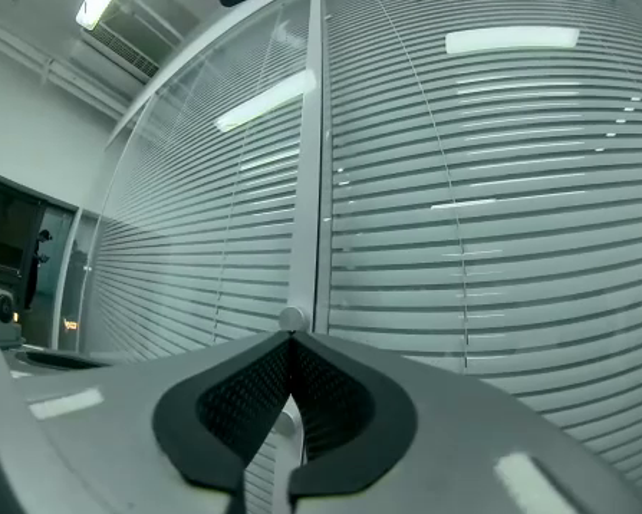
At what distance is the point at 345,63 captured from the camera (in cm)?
31.0

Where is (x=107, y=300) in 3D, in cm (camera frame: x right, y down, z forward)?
(-72.7, 17.5, 54.1)

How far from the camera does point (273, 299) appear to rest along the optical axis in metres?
0.291

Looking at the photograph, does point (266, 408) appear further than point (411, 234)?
No

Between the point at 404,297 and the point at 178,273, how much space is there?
408 mm

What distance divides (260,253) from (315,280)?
11.6 centimetres

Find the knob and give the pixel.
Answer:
(292, 319)

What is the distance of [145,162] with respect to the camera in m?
0.625

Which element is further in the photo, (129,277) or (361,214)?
(129,277)

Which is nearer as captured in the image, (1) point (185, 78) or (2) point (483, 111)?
(2) point (483, 111)

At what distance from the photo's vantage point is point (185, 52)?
32.49 inches

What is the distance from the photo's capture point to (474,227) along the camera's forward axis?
0.201m

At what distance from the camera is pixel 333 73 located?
1.022 ft

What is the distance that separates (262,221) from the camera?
0.326 metres

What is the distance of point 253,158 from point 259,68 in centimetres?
33.5

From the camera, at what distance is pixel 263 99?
0.395 meters

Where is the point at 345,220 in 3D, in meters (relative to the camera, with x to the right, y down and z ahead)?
(0.030, -0.044, 0.257)

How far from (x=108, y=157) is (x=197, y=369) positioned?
7.476 feet
